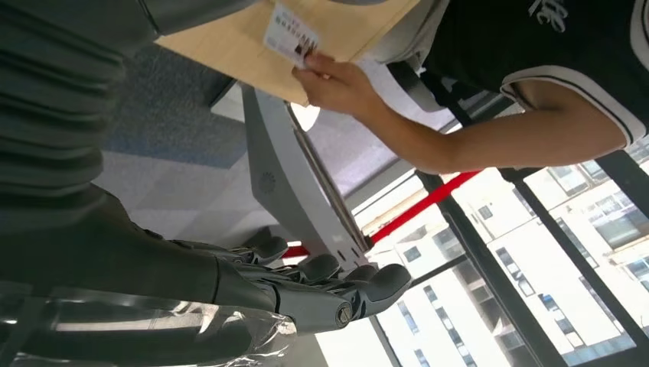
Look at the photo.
Check whether the width of the ID card is under 100 millimeters.
[a] Yes
[b] No
Answer: a
Estimate the distance from the camera to the worktop.
[a] 441 millimeters
[b] 296 millimeters
Answer: a
I want to know how far the ID card is from the camera.
[a] 312 millimeters
[b] 703 millimeters
[c] 468 millimeters
Answer: c
